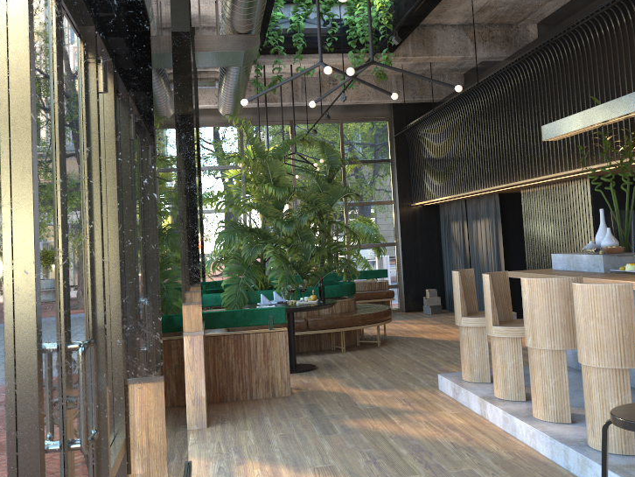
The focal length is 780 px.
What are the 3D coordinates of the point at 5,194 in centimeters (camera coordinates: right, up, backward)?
(-60, 8, -150)

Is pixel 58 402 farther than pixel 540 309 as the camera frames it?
No

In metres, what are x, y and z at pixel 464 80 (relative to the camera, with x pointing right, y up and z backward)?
(2.77, 2.99, -14.43)

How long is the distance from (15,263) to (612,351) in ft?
12.3

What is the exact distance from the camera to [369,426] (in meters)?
6.14

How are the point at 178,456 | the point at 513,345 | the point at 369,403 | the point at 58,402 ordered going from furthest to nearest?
the point at 369,403
the point at 513,345
the point at 178,456
the point at 58,402

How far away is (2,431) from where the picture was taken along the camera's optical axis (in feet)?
4.92

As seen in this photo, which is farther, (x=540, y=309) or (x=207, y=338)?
(x=207, y=338)

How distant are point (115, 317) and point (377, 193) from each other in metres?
13.7

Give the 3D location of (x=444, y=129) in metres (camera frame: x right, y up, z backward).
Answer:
(2.09, 1.80, -12.62)

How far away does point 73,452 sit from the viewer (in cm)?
152

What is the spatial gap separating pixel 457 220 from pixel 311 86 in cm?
358

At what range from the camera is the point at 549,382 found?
17.4ft

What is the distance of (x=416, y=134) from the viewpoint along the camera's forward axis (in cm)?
1432

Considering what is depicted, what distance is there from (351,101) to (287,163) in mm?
1692

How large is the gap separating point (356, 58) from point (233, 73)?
190 cm

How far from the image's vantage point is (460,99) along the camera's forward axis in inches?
453

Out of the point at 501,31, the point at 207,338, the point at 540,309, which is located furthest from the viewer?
the point at 501,31

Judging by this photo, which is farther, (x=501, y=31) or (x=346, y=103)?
(x=346, y=103)

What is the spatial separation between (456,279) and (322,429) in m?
1.80

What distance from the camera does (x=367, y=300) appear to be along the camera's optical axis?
14.4m

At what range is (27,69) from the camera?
1.51 meters

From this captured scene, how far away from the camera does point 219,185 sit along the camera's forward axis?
48.2 ft
